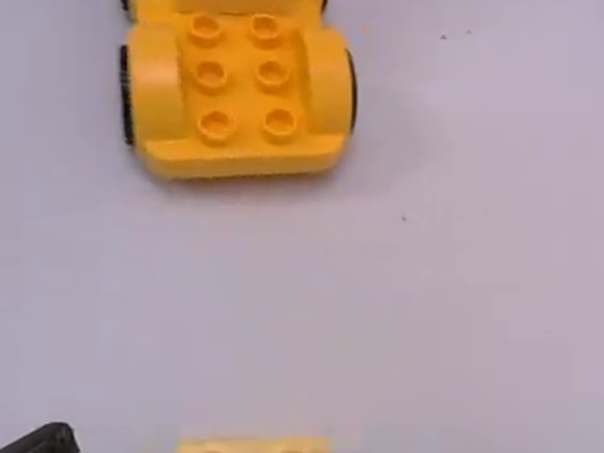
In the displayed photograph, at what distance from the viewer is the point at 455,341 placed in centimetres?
17.1

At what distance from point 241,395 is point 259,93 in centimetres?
7.8

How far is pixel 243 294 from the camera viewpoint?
170 millimetres

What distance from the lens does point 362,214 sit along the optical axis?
0.607ft

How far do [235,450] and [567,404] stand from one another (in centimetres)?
9.2

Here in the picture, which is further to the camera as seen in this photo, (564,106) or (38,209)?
(564,106)

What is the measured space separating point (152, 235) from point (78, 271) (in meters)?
0.020

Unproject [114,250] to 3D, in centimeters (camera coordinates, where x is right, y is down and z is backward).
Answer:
(-4.7, 0.6, -17.1)

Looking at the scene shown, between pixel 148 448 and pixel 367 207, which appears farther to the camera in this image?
pixel 367 207

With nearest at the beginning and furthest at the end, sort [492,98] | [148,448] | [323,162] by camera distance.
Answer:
[148,448]
[323,162]
[492,98]

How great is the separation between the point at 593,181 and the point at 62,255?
0.528ft

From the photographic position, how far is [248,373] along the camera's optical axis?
6.35 inches

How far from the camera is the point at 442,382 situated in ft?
0.544

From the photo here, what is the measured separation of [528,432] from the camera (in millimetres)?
163

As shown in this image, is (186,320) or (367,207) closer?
(186,320)

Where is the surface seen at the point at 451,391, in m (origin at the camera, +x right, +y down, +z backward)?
(0.039, 0.044, -0.165)

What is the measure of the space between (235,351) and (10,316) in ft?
0.174

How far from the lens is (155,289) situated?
6.62 inches

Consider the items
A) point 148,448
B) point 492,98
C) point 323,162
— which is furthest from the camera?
point 492,98

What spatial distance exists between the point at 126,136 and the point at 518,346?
0.390ft

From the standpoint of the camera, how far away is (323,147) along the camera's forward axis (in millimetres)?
170

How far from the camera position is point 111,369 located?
15.8 cm

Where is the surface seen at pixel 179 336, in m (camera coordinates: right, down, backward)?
(-0.030, 0.027, -0.163)
